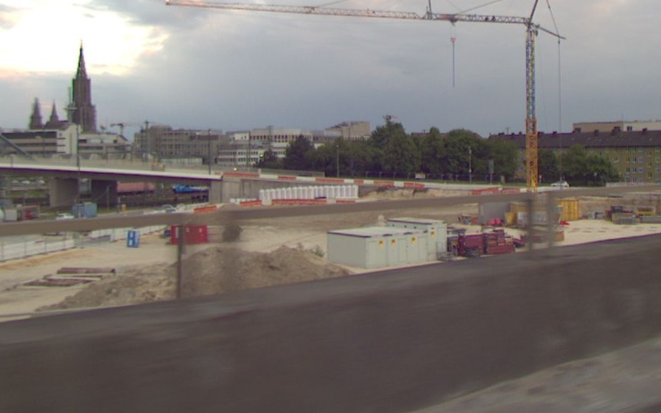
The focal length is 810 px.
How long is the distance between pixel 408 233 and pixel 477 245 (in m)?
8.71

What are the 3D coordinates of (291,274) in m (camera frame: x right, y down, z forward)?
(-2.36, 3.92, 48.98)

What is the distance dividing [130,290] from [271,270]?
8284 millimetres

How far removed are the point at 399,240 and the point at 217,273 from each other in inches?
1117

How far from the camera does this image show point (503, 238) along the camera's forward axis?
80.1 m

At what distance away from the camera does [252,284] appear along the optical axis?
1869 inches

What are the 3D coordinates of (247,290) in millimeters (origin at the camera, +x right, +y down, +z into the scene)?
(-4791, 4612, 47299)

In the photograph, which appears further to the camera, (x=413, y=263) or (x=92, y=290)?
(x=413, y=263)

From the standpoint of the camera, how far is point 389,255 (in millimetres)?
73041

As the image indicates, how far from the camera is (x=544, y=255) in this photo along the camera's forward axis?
7488 centimetres

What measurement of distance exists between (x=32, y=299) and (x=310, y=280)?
996 inches

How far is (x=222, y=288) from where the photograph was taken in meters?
47.7

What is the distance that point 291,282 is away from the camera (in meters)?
48.6

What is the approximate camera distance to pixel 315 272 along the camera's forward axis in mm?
49247

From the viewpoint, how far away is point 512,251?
263 feet

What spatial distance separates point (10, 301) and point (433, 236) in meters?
36.9

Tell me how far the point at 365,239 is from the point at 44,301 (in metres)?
26.8

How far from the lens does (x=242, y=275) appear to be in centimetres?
4771

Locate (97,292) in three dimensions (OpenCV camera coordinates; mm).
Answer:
(-13744, 4834, 48442)
